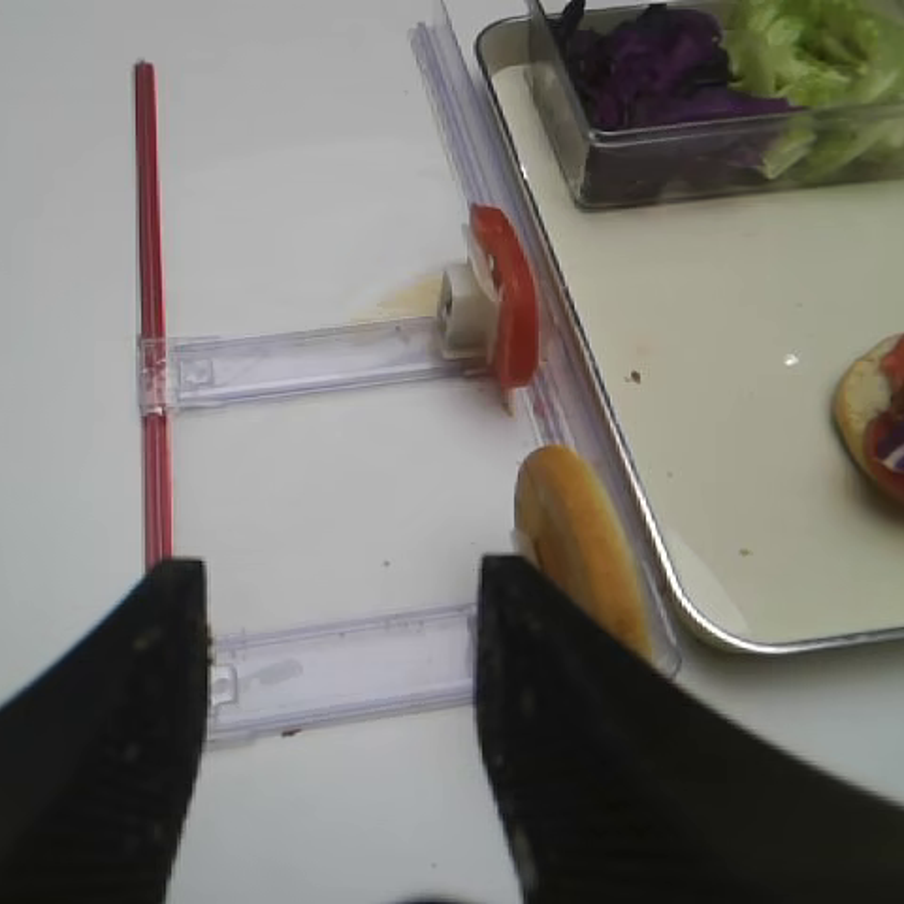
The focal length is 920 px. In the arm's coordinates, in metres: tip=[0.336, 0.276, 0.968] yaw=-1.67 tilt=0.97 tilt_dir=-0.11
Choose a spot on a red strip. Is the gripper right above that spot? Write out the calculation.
Red strip: pixel (157, 452)
Going straight down, the gripper lands at: (334, 870)
Gap right in the picture ≈ -0.072 m
Gap up in the picture ≈ 0.158 m
Picture right, in the arm's axes = (cos(yaw), sin(yaw)) = (cos(-1.67), sin(-1.67)) = (-0.099, -0.995)
Picture up, in the arm's axes = (-sin(yaw), cos(yaw)) = (0.995, -0.099)
Move = gap right * picture right + gap up * picture up = -0.072 * (-0.099, -0.995) + 0.158 * (0.995, -0.099) = (0.164, 0.056) m
New position = tip + move = (0.336, 0.276) + (0.164, 0.056) = (0.500, 0.332) m
Length of the move = sqrt(0.164^2 + 0.056^2) = 0.173 m
Lined up (within 0.02 m)? 0.173 >= 0.02, so no
